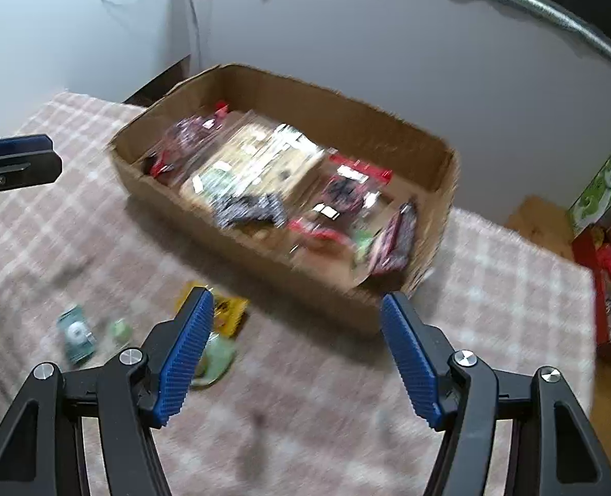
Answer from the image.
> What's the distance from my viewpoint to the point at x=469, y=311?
9.1 inches
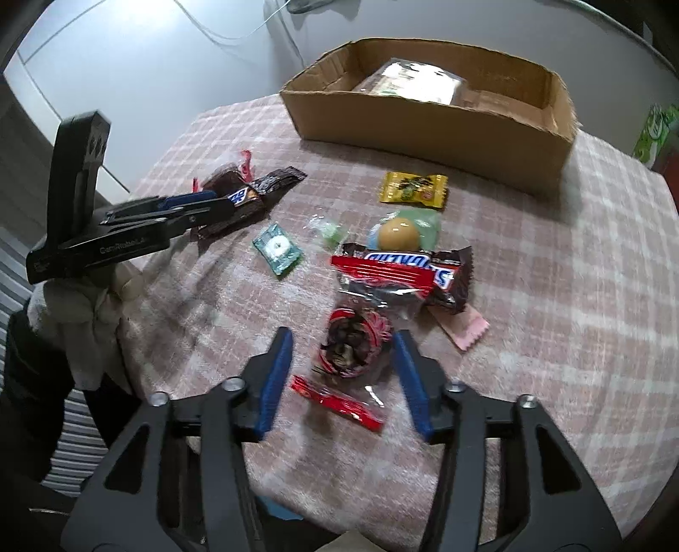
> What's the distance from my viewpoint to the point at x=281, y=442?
5.1 inches
